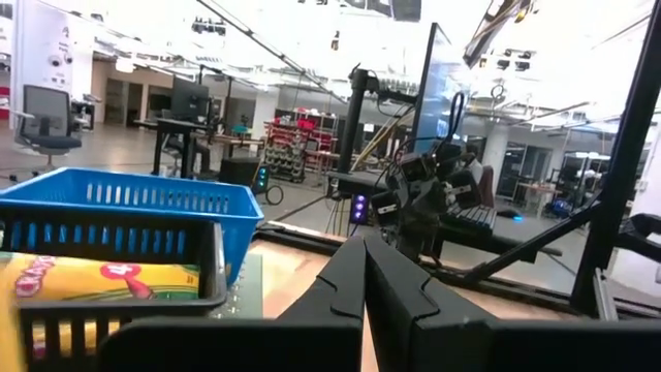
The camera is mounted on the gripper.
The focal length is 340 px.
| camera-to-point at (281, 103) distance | 5650 mm |
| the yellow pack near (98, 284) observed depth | 142 mm |
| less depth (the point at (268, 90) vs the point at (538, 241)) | the point at (538, 241) |
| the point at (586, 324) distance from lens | 35 mm |
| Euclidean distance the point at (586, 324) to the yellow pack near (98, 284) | 168 mm |
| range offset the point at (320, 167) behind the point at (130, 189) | 5747 mm |
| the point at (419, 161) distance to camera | 602 mm |
